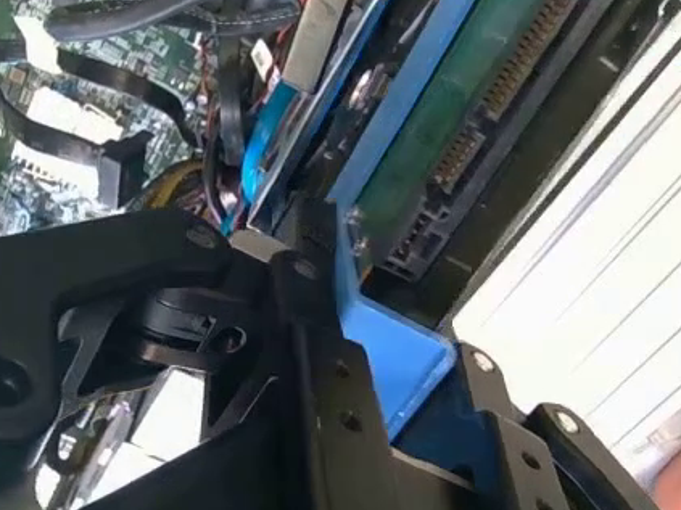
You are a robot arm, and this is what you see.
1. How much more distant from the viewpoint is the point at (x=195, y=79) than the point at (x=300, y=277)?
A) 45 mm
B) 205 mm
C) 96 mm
B) 205 mm
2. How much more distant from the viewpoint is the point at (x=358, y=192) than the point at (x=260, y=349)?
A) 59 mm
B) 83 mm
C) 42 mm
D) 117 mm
C) 42 mm
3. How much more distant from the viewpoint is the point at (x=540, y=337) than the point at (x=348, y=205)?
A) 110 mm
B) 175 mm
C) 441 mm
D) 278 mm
D) 278 mm
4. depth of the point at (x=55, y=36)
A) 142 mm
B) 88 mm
A) 142 mm
